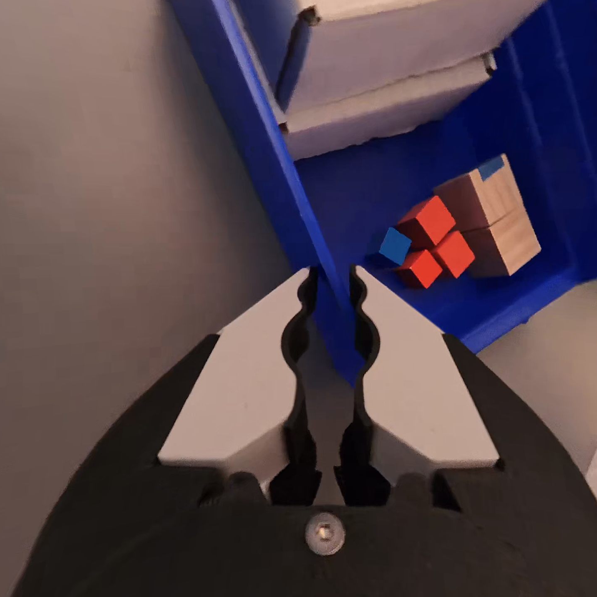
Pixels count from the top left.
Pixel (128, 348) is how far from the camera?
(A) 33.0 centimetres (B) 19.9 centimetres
B

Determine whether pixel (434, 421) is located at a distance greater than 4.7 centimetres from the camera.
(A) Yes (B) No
A

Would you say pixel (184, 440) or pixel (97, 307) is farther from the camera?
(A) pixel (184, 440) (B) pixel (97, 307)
B

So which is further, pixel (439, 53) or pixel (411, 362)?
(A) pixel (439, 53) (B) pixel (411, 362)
A

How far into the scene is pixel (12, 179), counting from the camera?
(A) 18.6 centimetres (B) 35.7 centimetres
A

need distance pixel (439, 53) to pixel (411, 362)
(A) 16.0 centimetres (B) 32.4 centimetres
A

